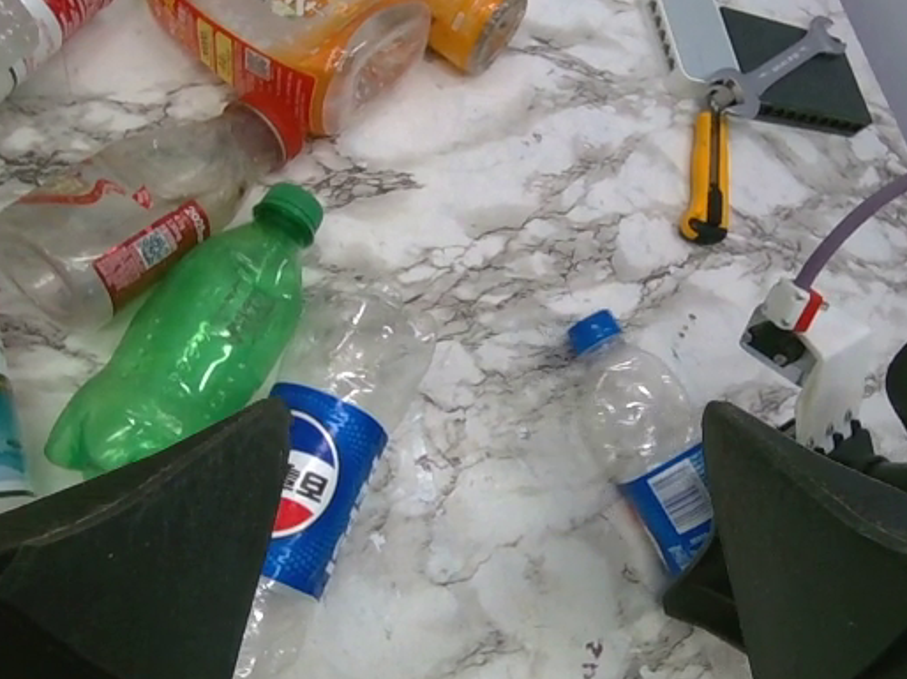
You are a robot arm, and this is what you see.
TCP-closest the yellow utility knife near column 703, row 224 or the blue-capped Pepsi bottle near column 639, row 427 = the blue-capped Pepsi bottle
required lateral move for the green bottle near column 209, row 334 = left
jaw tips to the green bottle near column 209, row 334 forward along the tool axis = 0.10 m
